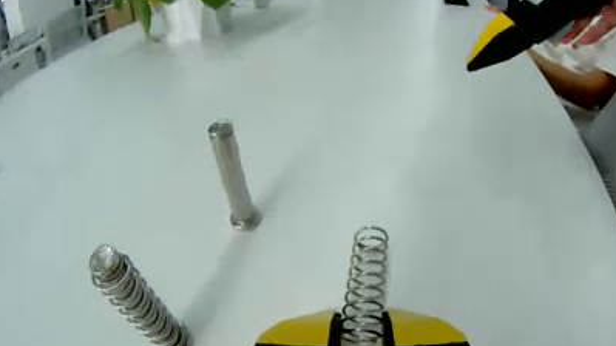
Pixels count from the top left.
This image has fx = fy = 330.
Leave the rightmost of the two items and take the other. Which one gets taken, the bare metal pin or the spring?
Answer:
the bare metal pin
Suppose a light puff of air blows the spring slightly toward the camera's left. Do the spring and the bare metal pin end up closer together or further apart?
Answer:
closer together
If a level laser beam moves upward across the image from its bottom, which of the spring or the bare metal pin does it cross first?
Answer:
the spring
